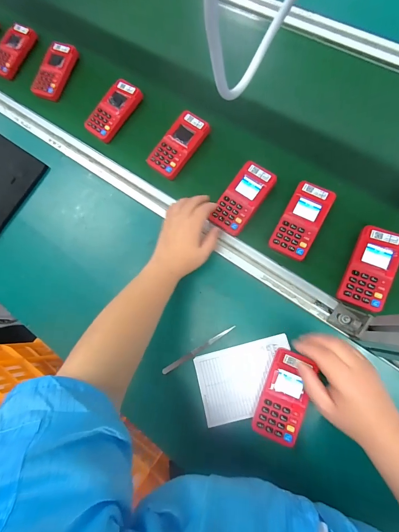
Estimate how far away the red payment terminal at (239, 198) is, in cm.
48.8
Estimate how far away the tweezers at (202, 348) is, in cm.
46.2
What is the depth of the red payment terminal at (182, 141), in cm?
53.3
